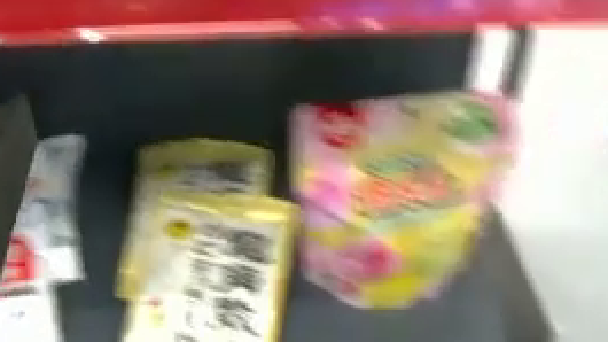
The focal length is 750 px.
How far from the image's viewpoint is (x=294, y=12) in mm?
321

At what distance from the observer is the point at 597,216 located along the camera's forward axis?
1522 mm

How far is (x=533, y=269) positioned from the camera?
135.4 centimetres

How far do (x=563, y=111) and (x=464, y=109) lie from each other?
3.963 feet

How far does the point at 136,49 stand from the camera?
0.73 meters

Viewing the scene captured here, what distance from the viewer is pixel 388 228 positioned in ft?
2.06

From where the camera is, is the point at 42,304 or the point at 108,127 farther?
the point at 108,127

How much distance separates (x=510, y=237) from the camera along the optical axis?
4.553ft

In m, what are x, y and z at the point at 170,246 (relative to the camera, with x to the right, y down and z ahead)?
(-0.122, 0.070, 0.696)

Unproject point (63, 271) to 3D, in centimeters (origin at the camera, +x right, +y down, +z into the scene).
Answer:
(-21.6, 9.1, 67.3)

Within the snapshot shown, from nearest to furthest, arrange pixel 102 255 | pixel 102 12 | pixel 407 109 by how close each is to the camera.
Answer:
pixel 102 12 → pixel 407 109 → pixel 102 255

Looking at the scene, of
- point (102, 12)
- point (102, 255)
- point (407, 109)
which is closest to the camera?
point (102, 12)

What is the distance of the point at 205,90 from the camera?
77.3cm

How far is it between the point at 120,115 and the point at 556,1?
21.50 inches

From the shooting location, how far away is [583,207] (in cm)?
153.0

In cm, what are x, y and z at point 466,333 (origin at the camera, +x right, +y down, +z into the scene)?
(14.4, 14.4, 68.3)

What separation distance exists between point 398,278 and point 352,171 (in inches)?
5.23

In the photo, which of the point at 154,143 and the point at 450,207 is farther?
the point at 154,143

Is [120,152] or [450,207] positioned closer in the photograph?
[450,207]

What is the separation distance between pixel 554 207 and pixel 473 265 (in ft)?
2.79

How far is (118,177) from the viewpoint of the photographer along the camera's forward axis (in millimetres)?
780

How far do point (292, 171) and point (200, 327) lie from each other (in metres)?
0.22

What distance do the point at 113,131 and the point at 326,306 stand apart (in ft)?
0.99
